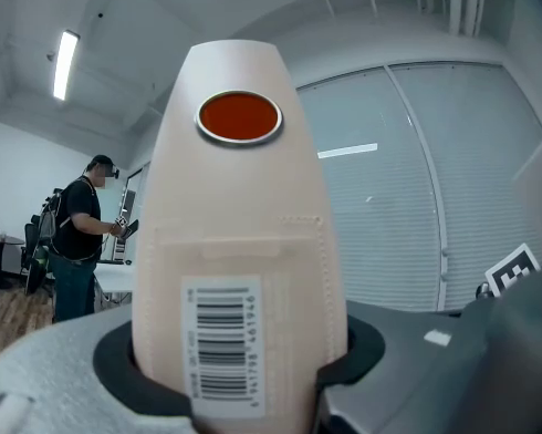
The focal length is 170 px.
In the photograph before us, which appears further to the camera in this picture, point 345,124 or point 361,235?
point 345,124

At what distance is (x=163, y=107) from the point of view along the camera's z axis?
236.3cm

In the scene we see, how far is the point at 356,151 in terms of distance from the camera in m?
0.87

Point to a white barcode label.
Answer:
(220, 348)

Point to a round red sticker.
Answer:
[239,116]

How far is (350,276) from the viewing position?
0.76m

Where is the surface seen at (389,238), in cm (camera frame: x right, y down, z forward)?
(55.5, 10.0, 71.5)

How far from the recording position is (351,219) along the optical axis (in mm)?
813

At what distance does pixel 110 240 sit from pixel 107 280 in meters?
2.45

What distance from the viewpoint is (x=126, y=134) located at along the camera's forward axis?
273.4 centimetres

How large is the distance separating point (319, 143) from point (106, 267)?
2.36 meters

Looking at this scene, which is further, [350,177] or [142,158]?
[142,158]

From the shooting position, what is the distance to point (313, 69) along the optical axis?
111.9 cm

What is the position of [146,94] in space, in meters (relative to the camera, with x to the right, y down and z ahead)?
(-2.006, -2.097, 1.927)

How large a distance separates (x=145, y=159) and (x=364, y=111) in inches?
123.29

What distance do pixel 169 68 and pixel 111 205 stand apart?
2.83 meters

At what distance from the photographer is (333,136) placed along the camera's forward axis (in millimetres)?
948

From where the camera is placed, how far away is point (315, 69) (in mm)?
1109

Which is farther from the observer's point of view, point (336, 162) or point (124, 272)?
point (124, 272)
